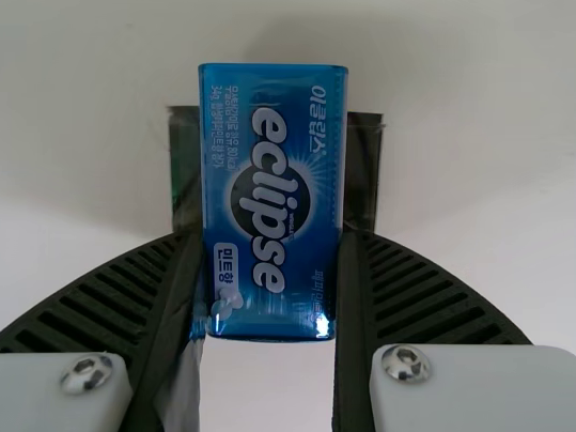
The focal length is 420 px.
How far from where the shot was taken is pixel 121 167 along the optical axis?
13.6 cm

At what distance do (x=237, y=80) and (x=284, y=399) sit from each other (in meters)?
0.12

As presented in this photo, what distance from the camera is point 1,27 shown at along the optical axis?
0.12 m

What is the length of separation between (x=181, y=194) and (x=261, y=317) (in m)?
0.05

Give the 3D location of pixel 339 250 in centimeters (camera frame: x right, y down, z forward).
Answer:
(1.4, 0.9, 11.4)

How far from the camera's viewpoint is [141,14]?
4.90 inches

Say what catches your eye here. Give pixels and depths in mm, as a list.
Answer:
- blue box [275,206]: 112 mm

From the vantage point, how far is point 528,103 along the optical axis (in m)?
0.13

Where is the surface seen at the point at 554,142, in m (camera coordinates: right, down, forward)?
(0.089, -0.024, 0.135)

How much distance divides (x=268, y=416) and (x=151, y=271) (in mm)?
90

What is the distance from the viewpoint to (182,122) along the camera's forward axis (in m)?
0.13

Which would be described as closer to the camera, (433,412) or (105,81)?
(433,412)

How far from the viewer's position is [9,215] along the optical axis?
0.461ft

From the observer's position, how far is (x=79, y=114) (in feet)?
0.43

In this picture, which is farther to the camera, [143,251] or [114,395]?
[143,251]

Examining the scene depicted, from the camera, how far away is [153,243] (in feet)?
0.38

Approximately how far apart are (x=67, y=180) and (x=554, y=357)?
0.14m
